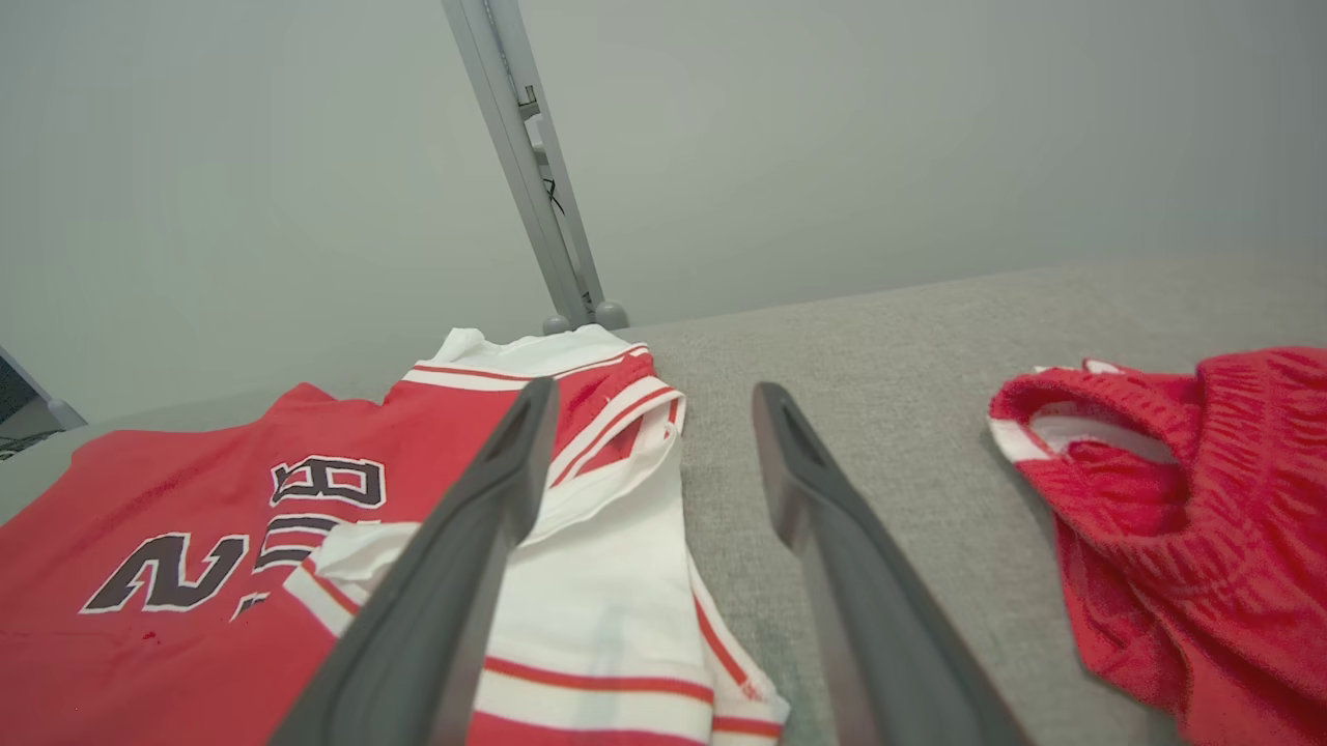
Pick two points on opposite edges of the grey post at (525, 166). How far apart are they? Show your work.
True size ≈ 6.7 cm
Opposite edges: (505, 174), (561, 154)
Apparent size = √((561 - 505)² + (174 - 154)²) = 59 px
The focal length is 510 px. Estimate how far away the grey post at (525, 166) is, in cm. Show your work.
Distance = focal length · true size / apparent size = 510 · 6.7 / 59 = 57.9 cm
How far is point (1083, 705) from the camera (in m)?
0.12
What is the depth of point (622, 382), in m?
0.26
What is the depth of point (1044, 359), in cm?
23.6
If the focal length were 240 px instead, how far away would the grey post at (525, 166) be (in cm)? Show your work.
Distance = focal length · true size / apparent size = 240 · 6.7 / 59 = 27.3 cm
